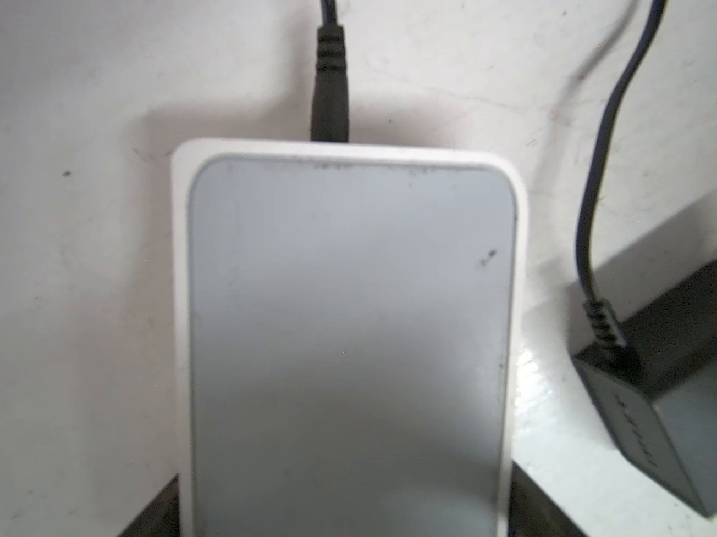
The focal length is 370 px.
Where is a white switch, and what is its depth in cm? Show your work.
Location: (347, 371)
Edges: (176, 370), (513, 370)
Size in pixels = 513 - 176 = 337 px
Physical size ~ 6.8 cm
Distance = focal length * physical size / size in pixels = 370 * 6.8 / 337 = 7.5 cm
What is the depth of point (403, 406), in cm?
7.5
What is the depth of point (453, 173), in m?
0.073
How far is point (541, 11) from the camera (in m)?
0.091
